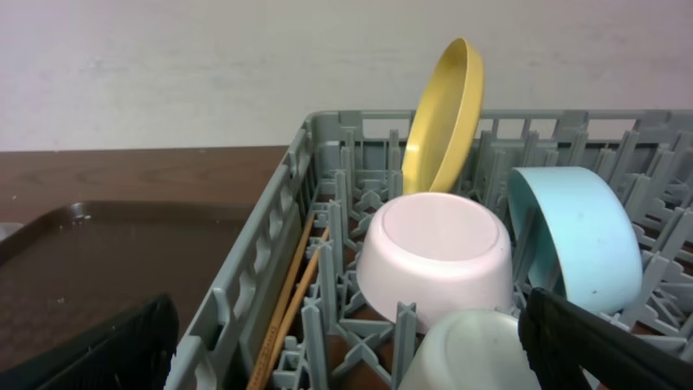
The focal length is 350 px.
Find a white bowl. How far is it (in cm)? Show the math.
Position in the image: (434, 261)
Endpoints: (358, 262), (510, 262)
Size in the image = 510 − 358 = 152 px
Actual size ≈ 10.3 cm
Distance from the camera = focal length × actual size ÷ size in the image = 350 × 10.3 ÷ 152 = 23.7 cm
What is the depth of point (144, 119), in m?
0.601
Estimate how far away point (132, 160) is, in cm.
58.4
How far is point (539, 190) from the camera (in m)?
0.226
